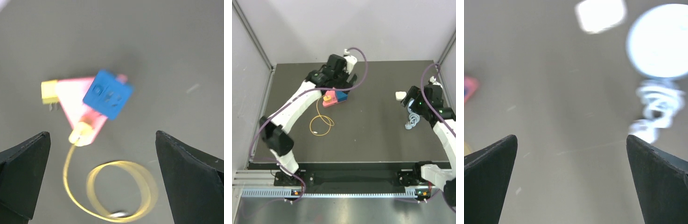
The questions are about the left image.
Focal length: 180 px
**open gripper how much for the blue plastic cube seen at (108, 94)? [inches]**
2.4

**ok so the pink triangular plastic socket block seen at (73, 100) and the blue plastic cube seen at (108, 94), which one is further away from the camera in this shot**
pink triangular plastic socket block

